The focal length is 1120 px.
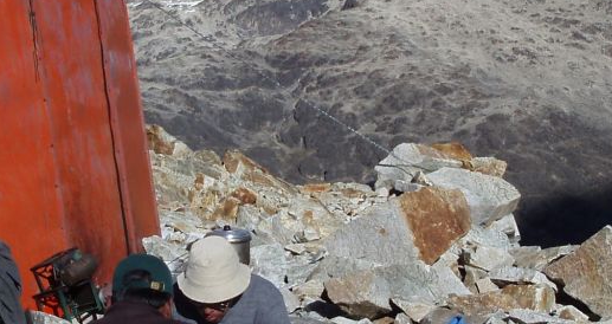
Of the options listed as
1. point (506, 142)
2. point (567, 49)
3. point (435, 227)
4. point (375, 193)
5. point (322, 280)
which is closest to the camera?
point (322, 280)

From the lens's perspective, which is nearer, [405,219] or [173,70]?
[405,219]

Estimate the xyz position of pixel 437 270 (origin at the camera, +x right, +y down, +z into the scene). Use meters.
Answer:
(1.11, 0.92, 9.53)

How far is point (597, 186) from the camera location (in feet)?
98.6

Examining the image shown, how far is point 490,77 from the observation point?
33773 mm

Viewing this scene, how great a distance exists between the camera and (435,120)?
104 feet

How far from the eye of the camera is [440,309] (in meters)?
8.33

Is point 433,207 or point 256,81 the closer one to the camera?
point 433,207

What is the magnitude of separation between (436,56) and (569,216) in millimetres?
8491

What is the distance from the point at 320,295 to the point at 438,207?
254cm

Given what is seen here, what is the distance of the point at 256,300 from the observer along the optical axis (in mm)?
4560

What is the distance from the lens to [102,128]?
8529mm

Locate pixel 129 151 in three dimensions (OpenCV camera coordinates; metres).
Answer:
(-1.44, -0.08, 9.15)

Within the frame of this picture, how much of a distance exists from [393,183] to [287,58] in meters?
20.6

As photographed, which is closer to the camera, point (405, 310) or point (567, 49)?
point (405, 310)

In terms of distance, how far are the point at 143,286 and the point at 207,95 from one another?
2897cm

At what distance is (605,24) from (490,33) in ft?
16.4

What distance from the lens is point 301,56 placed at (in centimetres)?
3558

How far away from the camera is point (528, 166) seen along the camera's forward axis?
3025 cm

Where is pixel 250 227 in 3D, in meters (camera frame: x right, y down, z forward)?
(-0.59, 0.70, 11.88)

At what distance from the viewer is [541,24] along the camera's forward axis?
126ft

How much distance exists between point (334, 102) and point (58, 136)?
25437 millimetres

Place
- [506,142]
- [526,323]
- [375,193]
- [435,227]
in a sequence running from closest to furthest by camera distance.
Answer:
[526,323] → [435,227] → [375,193] → [506,142]
